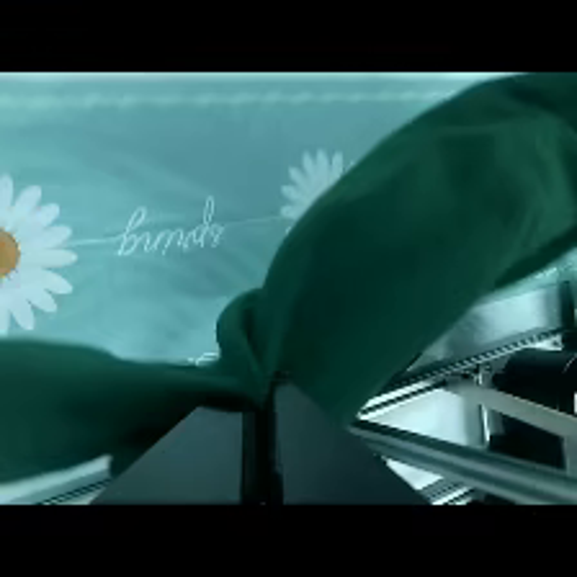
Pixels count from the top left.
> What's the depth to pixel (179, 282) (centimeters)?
51.5
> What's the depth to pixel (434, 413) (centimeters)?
66.3
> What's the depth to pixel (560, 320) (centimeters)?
78.7
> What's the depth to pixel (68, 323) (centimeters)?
46.5
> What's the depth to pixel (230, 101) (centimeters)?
55.4
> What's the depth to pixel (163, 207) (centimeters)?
51.3
